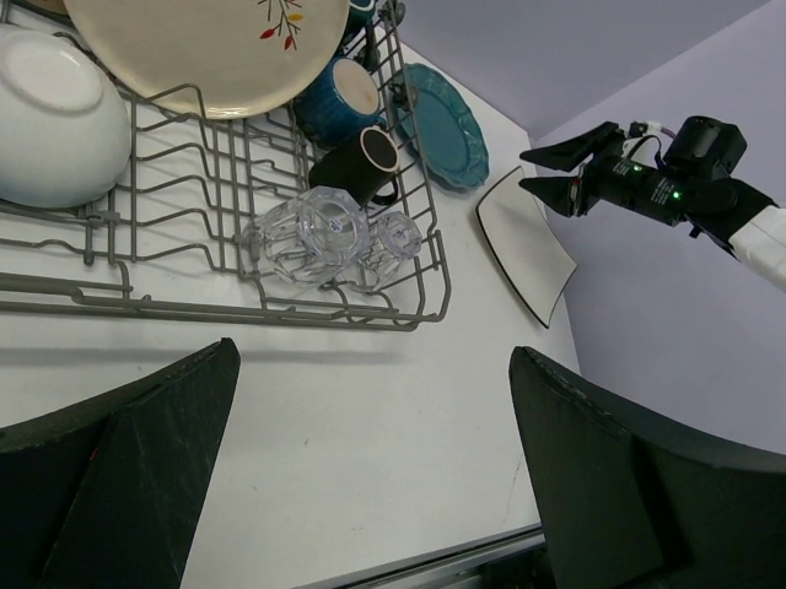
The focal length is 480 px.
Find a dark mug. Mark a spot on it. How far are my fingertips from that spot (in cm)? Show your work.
Where the fingertips would meet: pixel (372, 355), depth ~ 14.9 cm
Dark mug: pixel (357, 166), depth ~ 45.8 cm
Forward = object depth - fingertip depth = 45.8 - 14.9 = 30.9 cm
Right of the fingertips ~ -2.6 cm
Down from the fingertips ~ -14.3 cm
Total distance = sqrt(forward**2 + right**2 + down**2) = sqrt(30.9**2 + (-2.6)**2 + (-14.3)**2) = 34.1 cm
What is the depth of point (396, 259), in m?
0.459
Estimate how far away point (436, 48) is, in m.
0.760
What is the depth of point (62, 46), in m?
0.295
